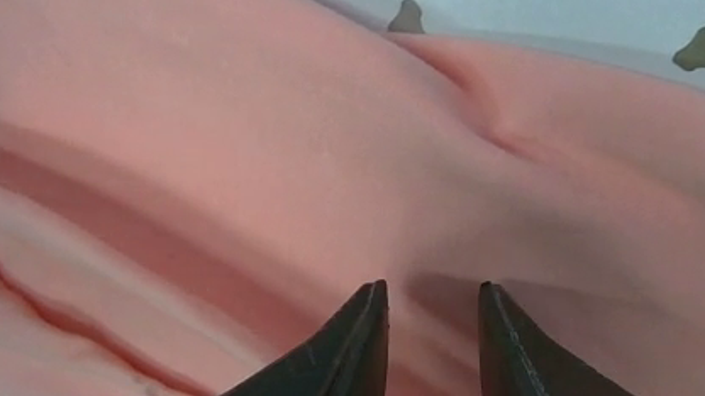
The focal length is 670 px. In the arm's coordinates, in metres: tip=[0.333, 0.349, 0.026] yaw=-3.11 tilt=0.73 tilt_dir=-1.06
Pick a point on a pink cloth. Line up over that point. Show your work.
Pink cloth: pixel (149, 158)
Where the gripper would land: (441, 291)
Offset right in the picture ~ -0.081 m
Offset up in the picture ~ 0.028 m
Picture right, in the arm's axes = (cos(yaw), sin(yaw)) = (cos(-3.11), sin(-3.11)) = (-1.000, -0.032)
Picture up, in the arm's axes = (-sin(yaw), cos(yaw)) = (0.032, -1.000)
Move = offset right * picture right + offset up * picture up = -0.081 * (-1.000, -0.032) + 0.028 * (0.032, -1.000) = (0.082, -0.025) m
Goal = tip + move = (0.333, 0.349) + (0.082, -0.025) = (0.415, 0.324) m
Length of the move = sqrt(0.082**2 + (-0.025)**2) = 0.086 m
Lined up to begin with (within 0.02 m)? 0.086 >= 0.02, so no
